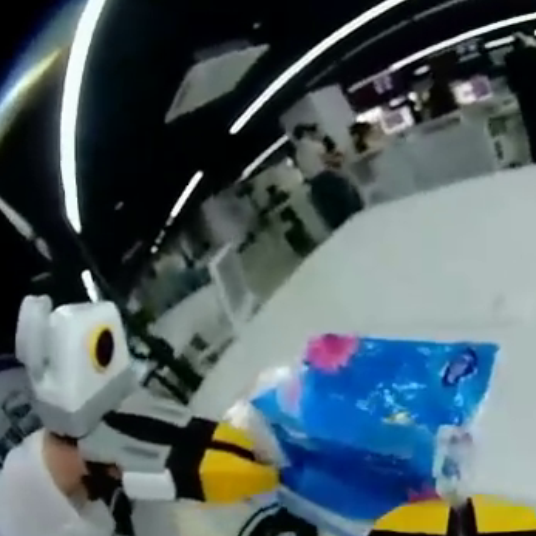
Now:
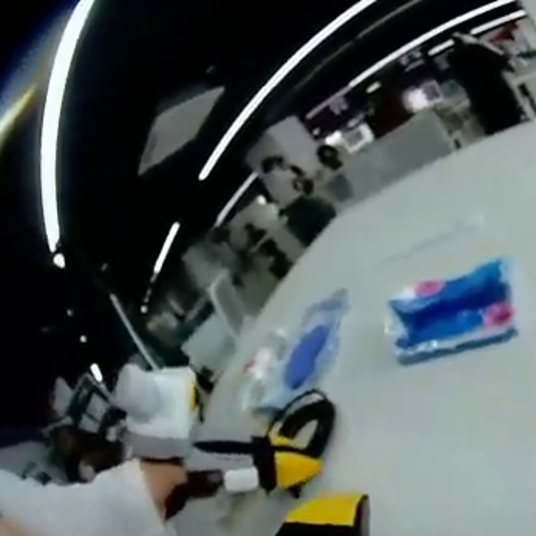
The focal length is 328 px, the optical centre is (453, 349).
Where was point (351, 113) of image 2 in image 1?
[395, 93]
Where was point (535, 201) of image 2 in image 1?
out of view
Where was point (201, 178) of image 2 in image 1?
[232, 132]
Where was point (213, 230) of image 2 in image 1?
[237, 184]
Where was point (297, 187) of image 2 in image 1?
[325, 161]
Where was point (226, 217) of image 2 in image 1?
[251, 172]
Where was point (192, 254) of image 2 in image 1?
[211, 202]
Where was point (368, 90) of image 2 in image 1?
[416, 72]
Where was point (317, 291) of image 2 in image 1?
[315, 322]
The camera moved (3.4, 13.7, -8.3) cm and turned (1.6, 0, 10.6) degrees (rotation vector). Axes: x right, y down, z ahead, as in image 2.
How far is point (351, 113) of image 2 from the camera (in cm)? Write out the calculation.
Same point in image 1: (395, 93)
Lens distortion: too large to triangulate
Estimated depth ≈ 283.8 cm
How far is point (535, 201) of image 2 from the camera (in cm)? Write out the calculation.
Same point in image 1: out of view, so can't triangulate
Estimated depth ≈ 41.0 cm
